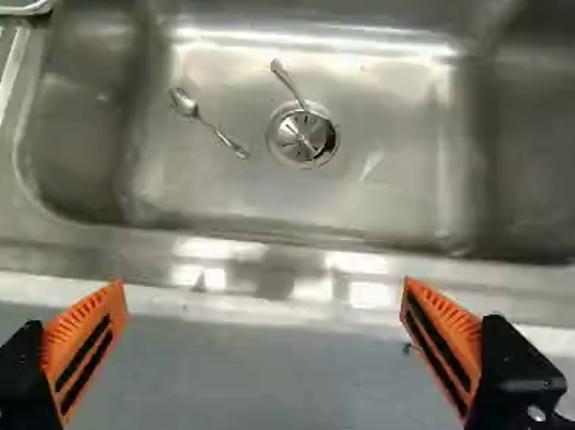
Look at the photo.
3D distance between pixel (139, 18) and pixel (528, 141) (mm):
517
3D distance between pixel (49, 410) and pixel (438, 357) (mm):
148
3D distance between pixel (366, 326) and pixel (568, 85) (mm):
336
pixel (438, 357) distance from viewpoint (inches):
6
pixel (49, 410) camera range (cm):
11
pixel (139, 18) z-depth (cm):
46
